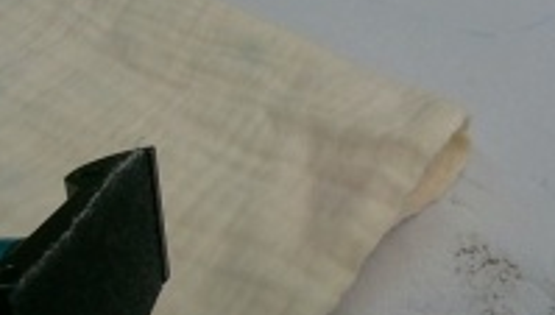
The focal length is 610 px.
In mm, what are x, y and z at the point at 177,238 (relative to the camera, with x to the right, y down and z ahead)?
(-27, 23, 173)

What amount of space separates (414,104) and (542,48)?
0.06 meters

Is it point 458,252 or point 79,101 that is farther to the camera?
point 79,101

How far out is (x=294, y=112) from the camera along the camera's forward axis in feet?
0.66

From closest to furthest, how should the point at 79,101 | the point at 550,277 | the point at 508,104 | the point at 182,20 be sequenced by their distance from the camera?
the point at 550,277 < the point at 508,104 < the point at 79,101 < the point at 182,20

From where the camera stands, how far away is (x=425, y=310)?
149 millimetres

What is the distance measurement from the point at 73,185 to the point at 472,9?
18.9 cm

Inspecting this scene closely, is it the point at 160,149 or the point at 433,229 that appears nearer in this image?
the point at 433,229

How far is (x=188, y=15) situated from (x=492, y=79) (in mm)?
119

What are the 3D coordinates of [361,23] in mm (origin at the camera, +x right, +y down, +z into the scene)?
(33, -52, 234)

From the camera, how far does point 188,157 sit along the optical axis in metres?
0.19

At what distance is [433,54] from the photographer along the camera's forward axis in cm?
21.7

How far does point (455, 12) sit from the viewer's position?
0.767 feet

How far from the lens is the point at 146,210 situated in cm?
10.1

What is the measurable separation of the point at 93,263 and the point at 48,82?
16.0cm

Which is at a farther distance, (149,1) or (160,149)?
(149,1)

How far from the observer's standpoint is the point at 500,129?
0.19m

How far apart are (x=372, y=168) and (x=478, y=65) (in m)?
0.07

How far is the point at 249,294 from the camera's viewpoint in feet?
0.52

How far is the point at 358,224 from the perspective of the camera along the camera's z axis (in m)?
0.17

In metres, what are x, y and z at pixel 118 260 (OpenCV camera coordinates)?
(-0.022, 0.015, 0.090)

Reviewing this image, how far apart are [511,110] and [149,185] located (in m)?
0.14

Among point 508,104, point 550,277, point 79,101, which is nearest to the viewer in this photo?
point 550,277
